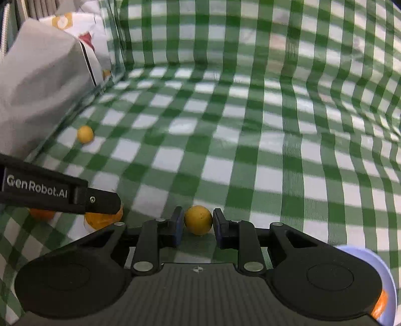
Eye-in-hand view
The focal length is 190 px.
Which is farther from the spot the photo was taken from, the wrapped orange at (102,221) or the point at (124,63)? The point at (124,63) sits farther back.
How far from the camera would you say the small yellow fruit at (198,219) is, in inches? Estimated at 5.2 in.
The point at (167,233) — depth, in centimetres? Close to 9.3 cm.
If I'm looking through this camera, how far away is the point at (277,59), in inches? The camera is 12.2 in from the point at (277,59).
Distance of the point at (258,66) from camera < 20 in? Yes
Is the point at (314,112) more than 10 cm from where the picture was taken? Yes
